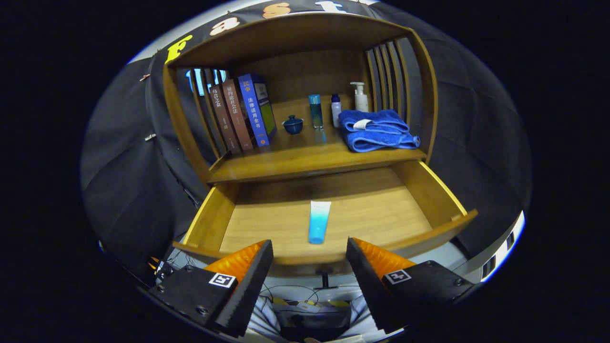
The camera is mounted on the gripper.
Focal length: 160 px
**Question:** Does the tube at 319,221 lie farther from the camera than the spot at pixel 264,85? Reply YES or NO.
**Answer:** NO.

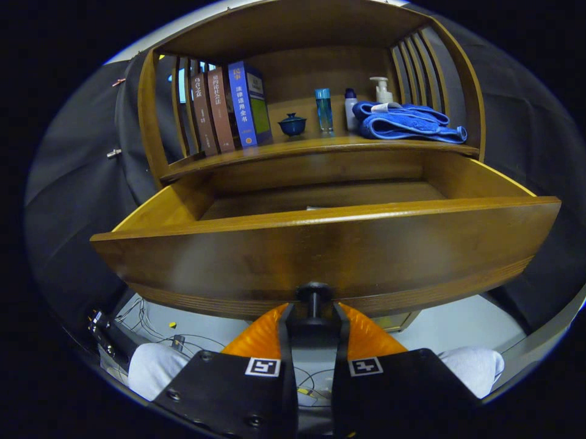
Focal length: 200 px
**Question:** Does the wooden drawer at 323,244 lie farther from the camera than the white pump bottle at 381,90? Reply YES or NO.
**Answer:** NO.

